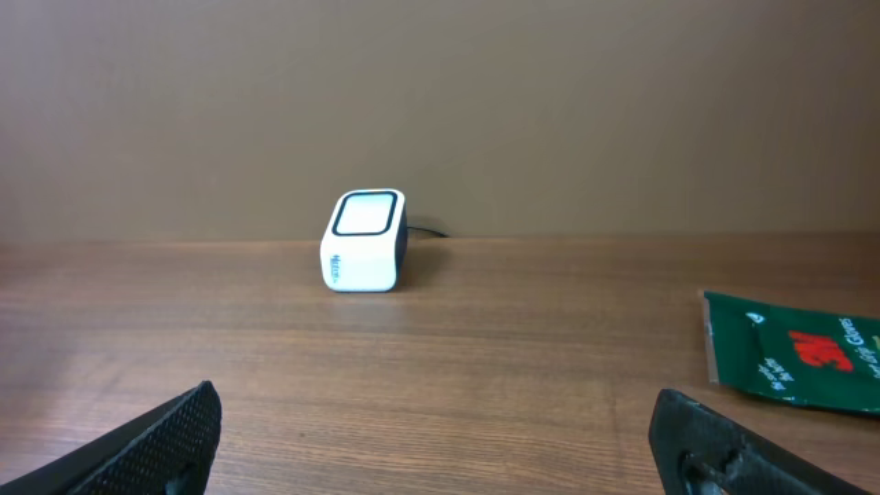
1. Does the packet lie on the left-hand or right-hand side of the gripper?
right
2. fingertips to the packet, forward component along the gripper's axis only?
roughly 21.2 centimetres
